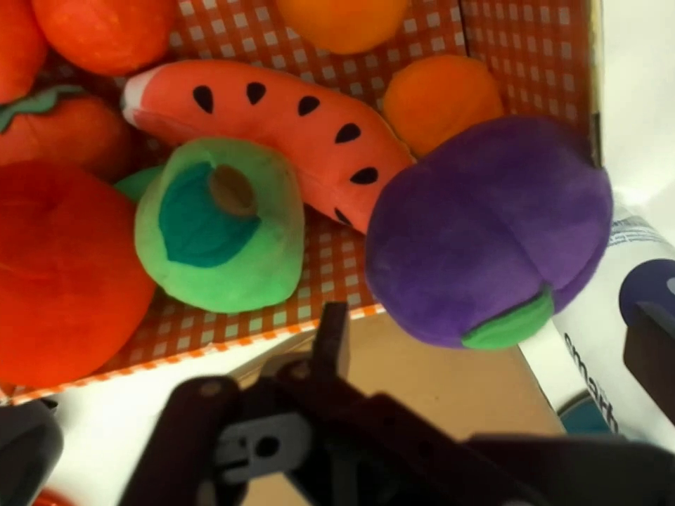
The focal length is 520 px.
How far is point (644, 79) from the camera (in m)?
0.27
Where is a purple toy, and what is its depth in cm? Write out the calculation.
Position in the image: (483, 225)
Edges: (384, 307), (595, 167)
Apparent size = √((595 − 384)² + (307 − 167)²) = 253 px
Real size ≈ 7.5 cm
Depth = focal length × real size / apparent size = 520 × 7.5 / 253 = 15.4 cm
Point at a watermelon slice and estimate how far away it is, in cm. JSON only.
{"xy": [271, 115], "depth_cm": 21.3}
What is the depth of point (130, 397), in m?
0.36
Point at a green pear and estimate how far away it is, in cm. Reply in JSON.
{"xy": [219, 225], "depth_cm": 15.7}
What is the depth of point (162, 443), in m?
0.09
